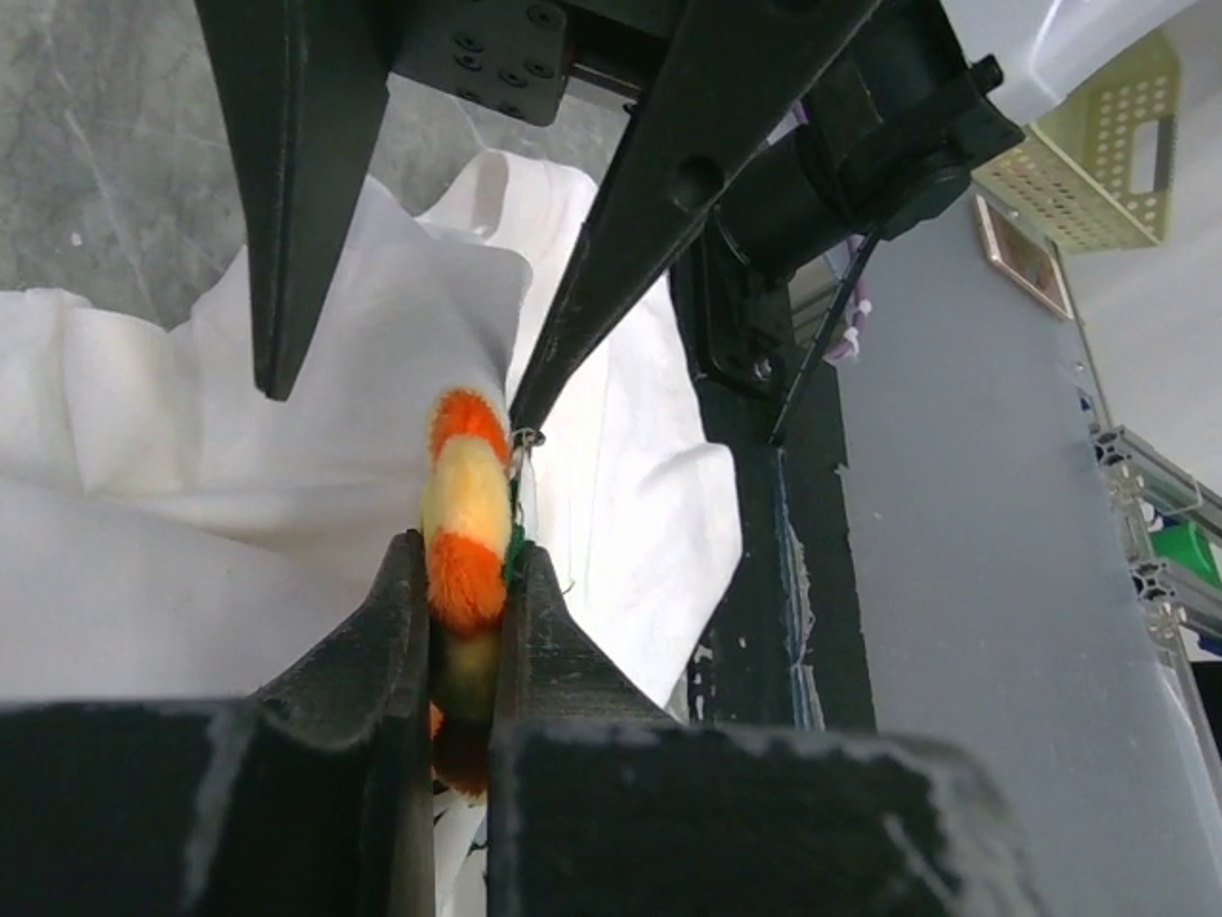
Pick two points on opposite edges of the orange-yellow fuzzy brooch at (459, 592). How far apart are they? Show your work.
True size ~ 1.1 cm
Edge pixels: (428, 594), (506, 590)
Apparent size = sqrt((506 - 428)**2 + (594 - 590)**2) = 78 px
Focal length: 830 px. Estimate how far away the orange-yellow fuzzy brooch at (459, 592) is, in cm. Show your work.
Depth = focal length * true size / apparent size = 830 * 1.1 / 78 = 11.7 cm
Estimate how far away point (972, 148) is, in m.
0.35
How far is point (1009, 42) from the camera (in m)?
0.32
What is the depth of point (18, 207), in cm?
24.0
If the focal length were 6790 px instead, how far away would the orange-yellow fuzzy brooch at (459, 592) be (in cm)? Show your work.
Depth = focal length * true size / apparent size = 6790 * 1.1 / 78 = 95.8 cm
